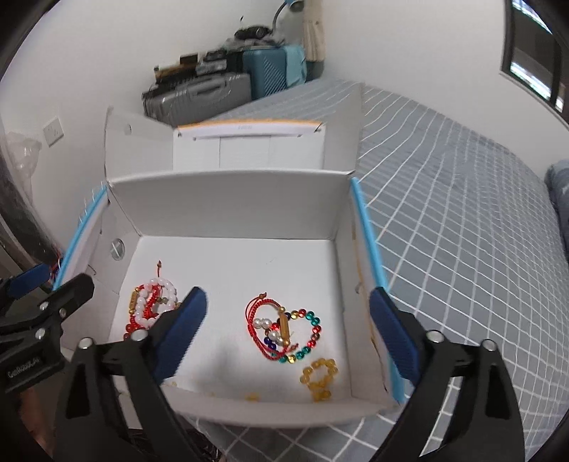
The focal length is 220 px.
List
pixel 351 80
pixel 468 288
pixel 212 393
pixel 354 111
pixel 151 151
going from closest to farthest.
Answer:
pixel 212 393 < pixel 354 111 < pixel 468 288 < pixel 151 151 < pixel 351 80

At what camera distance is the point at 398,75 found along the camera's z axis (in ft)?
2.656

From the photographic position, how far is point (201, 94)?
2.225 ft

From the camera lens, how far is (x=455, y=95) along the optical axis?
67.6cm

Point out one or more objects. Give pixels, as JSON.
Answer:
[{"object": "pearl bracelet", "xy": [272, 329]}]

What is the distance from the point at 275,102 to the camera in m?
0.803

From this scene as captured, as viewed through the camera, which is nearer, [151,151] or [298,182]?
[298,182]

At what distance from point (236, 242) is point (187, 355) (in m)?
0.174

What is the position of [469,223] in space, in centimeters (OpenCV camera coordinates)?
(41.6, -2.0, 38.3)

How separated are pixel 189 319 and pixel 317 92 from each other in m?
1.074

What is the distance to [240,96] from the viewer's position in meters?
0.816

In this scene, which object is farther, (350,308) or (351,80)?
(351,80)

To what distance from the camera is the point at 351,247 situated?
233mm

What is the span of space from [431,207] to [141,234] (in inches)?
22.55

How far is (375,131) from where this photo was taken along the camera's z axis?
666mm

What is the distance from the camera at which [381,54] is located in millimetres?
782

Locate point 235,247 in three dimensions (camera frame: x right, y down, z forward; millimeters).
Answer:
(-80, 24, 311)

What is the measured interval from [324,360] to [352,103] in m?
0.319
